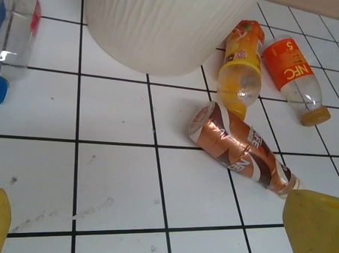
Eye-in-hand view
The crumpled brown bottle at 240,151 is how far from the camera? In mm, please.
It's about 350 millimeters away.
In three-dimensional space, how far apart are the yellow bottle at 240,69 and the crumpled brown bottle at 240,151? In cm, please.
Estimated: 13.8 centimeters.
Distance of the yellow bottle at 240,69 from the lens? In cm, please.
43.4 centimeters, roughly.
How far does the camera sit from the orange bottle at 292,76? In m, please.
Approximately 0.480 meters.
